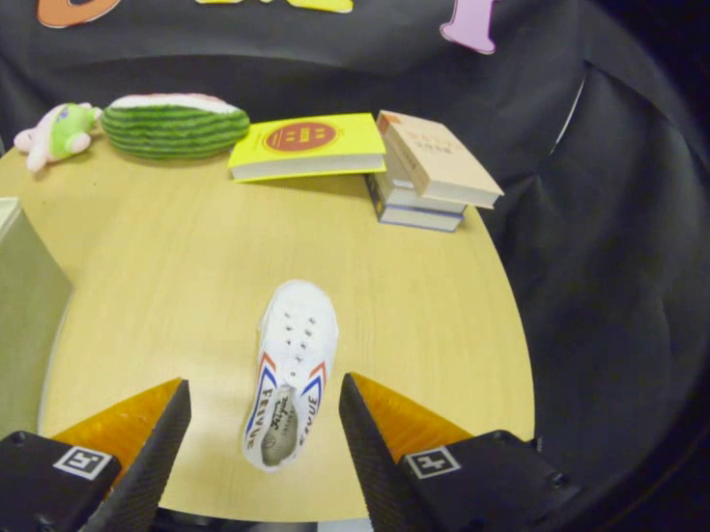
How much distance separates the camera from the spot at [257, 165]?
approx. 48.4 cm
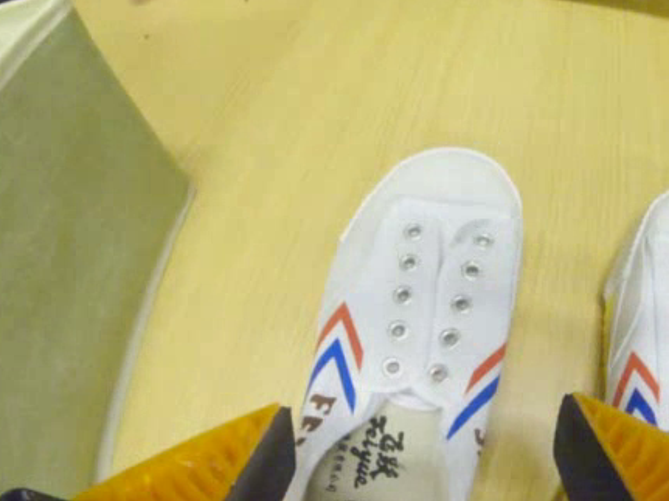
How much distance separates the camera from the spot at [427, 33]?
approx. 35.8 cm
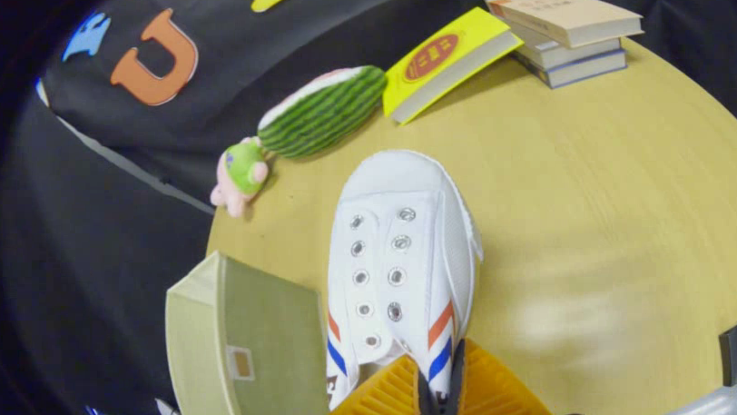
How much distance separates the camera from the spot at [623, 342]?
approx. 15.6 cm
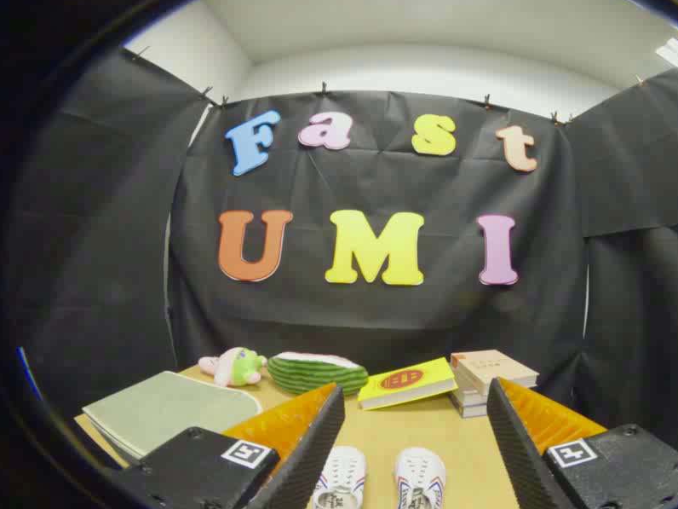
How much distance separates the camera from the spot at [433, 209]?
approx. 95.7 cm
